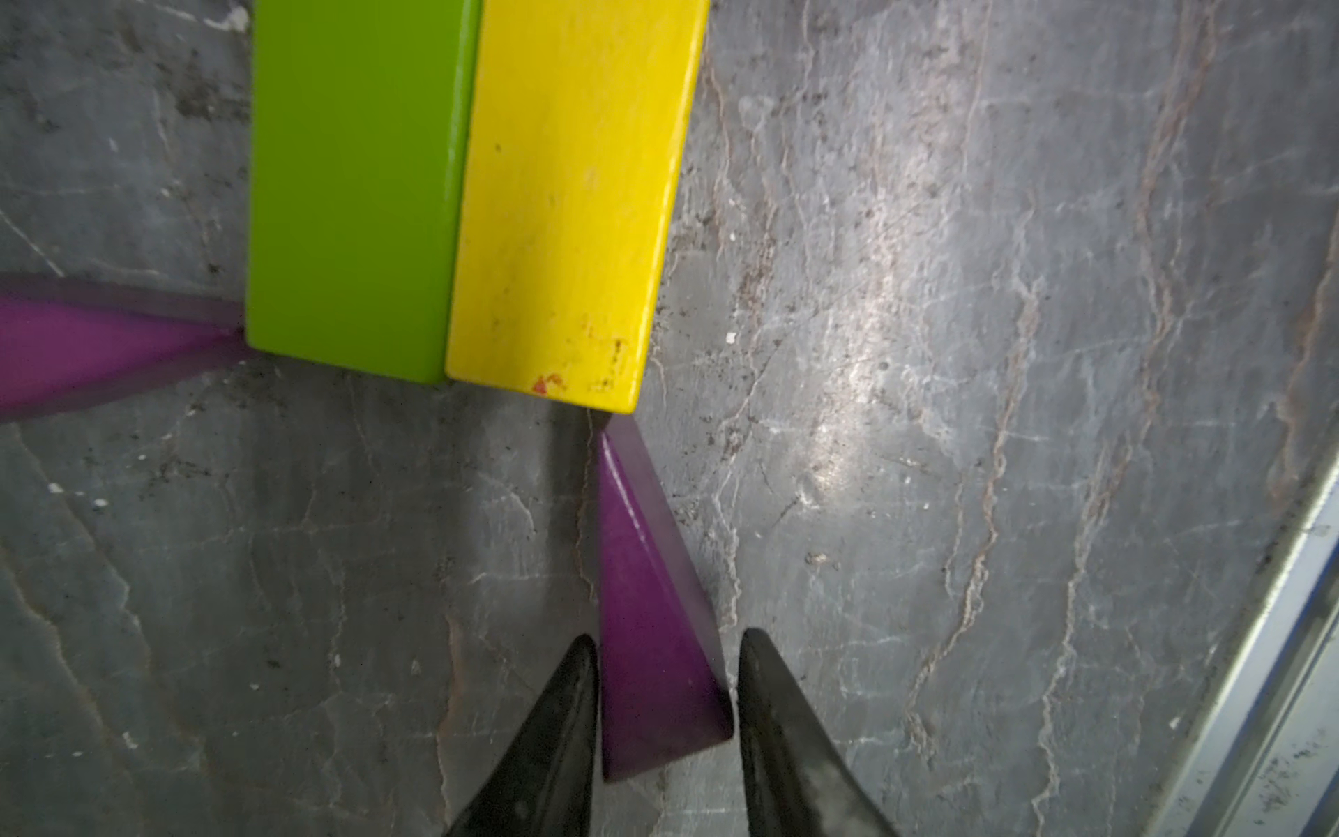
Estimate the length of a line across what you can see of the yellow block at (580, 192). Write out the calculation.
Physical size ≈ 2.8 cm
Edge pixels: (465, 173), (672, 207)
Apparent size = √((672 - 465)² + (207 - 173)²) = 210 px
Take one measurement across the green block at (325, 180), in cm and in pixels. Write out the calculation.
Physical size ≈ 2.8 cm
Edge pixels: (252, 175), (460, 192)
Apparent size = √((460 - 252)² + (192 - 175)²) = 209 px
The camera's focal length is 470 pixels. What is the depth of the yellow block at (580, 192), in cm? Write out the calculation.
Distance = focal length · physical size / apparent size = 470 · 2.8 / 210 = 6.3 cm
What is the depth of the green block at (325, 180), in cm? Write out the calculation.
Distance = focal length · physical size / apparent size = 470 · 2.8 / 209 = 6.3 cm
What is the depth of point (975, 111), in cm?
8.9
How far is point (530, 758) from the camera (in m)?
0.064
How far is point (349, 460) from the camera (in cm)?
10.2
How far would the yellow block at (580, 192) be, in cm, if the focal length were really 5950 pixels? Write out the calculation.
Distance = focal length · physical size / apparent size = 5950 · 2.8 / 210 = 79.3 cm
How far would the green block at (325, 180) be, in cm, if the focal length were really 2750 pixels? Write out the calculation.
Distance = focal length · physical size / apparent size = 2750 · 2.8 / 209 = 36.8 cm
